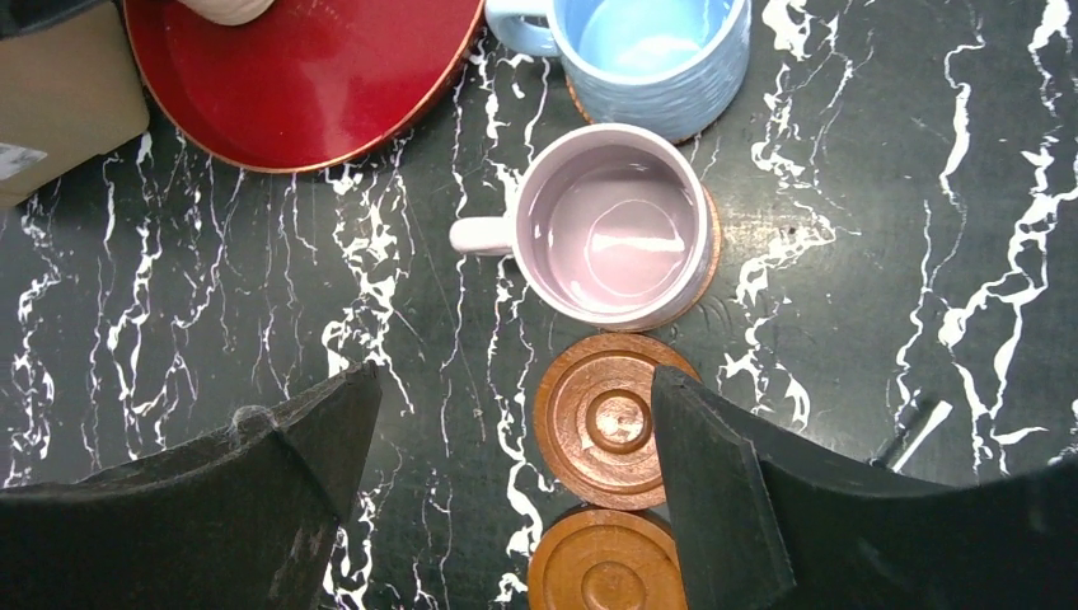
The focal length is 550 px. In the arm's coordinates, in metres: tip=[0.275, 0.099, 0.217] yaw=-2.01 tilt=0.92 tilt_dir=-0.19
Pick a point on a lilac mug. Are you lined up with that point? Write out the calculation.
Lilac mug: at (604, 229)
Where the gripper would land if it went straight down: (620, 340)
Error right in the picture ≈ -0.010 m
Error up in the picture ≈ 0.067 m
Picture right, in the arm's axes = (cos(yaw), sin(yaw)) = (cos(-2.01), sin(-2.01)) = (-0.425, -0.905)
Picture up, in the arm's axes = (-sin(yaw), cos(yaw)) = (0.905, -0.425)
Move = error right × picture right + error up × picture up = -0.010 × (-0.425, -0.905) + 0.067 × (0.905, -0.425) = (0.065, -0.019) m
Goal = tip + move = (0.275, 0.099) + (0.065, -0.019) = (0.340, 0.080) m
Distance to move = √(0.065² + (-0.019)²) = 0.068 m
Lined up (within 0.02 m)? 0.068 ≥ 0.02, so no
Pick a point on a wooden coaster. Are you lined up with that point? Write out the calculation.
Wooden coaster: at (593, 397)
Where the gripper would land if it went straight down: (620, 340)
Error right in the picture ≈ -0.017 m
Error up in the picture ≈ -0.036 m
Picture right, in the arm's axes = (cos(yaw), sin(yaw)) = (cos(-2.01), sin(-2.01)) = (-0.425, -0.905)
Picture up, in the arm's axes = (-sin(yaw), cos(yaw)) = (0.905, -0.425)
Move = error right × picture right + error up × picture up = -0.017 × (-0.425, -0.905) + (-0.036) × (0.905, -0.425) = (-0.025, 0.031) m
Goal = tip + move = (0.275, 0.099) + (-0.025, 0.031) = (0.250, 0.130) m
Distance to move = √((-0.025)² + 0.031²) = 0.040 m
Lined up (within 0.02 m)? 0.040 ≥ 0.02, so no
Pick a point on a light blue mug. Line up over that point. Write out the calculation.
Light blue mug: at (652, 54)
Where the gripper would land if it went straight down: (620, 340)
Error right in the picture ≈ 0.021 m
Error up in the picture ≈ 0.171 m
Picture right, in the arm's axes = (cos(yaw), sin(yaw)) = (cos(-2.01), sin(-2.01)) = (-0.425, -0.905)
Picture up, in the arm's axes = (-sin(yaw), cos(yaw)) = (0.905, -0.425)
Move = error right × picture right + error up × picture up = 0.021 × (-0.425, -0.905) + 0.171 × (0.905, -0.425) = (0.146, -0.092) m
Goal = tip + move = (0.275, 0.099) + (0.146, -0.092) = (0.421, 0.007) m
Distance to move = √(0.146² + (-0.092)²) = 0.173 m
Lined up before the move (within 0.02 m)? 0.173 ≥ 0.02, so no
